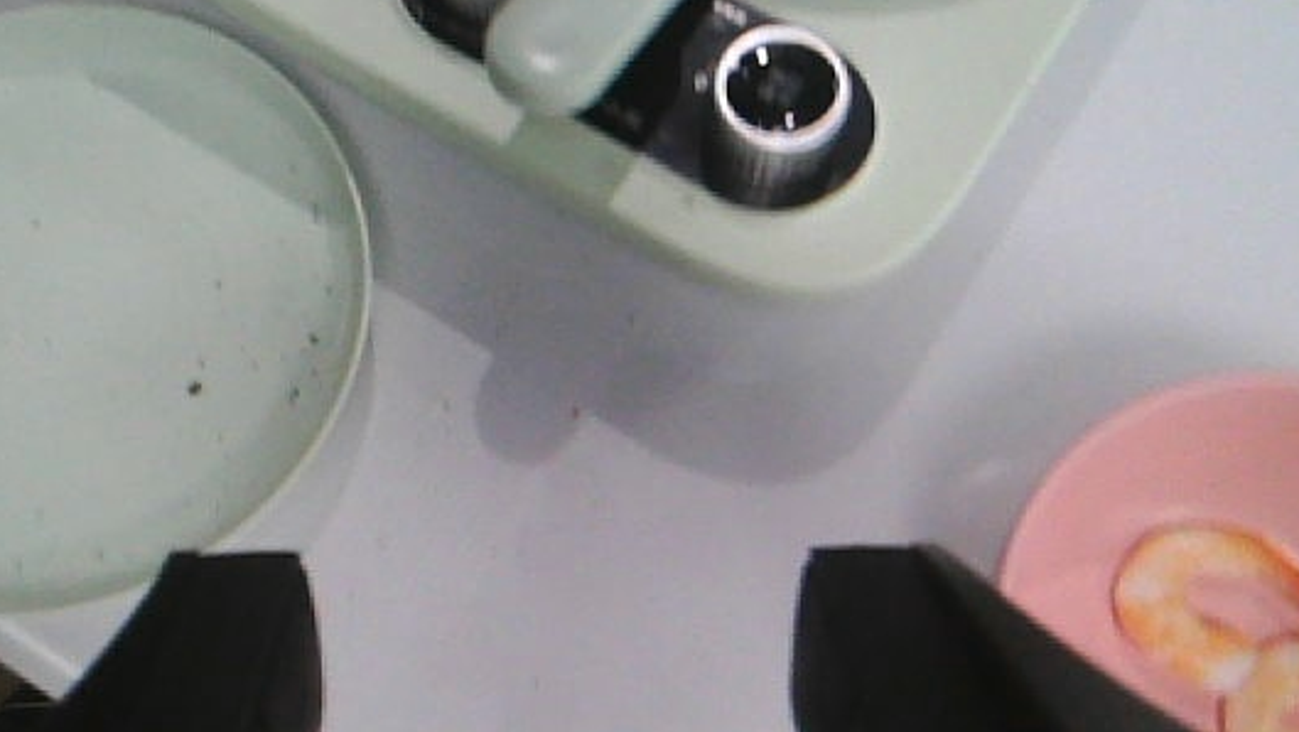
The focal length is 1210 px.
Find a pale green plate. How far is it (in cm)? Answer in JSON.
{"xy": [62, 268], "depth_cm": 36.5}
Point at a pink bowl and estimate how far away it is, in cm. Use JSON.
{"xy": [1219, 450], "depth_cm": 30.3}
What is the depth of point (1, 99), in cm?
38.0
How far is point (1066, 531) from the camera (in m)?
0.305
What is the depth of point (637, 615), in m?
0.335
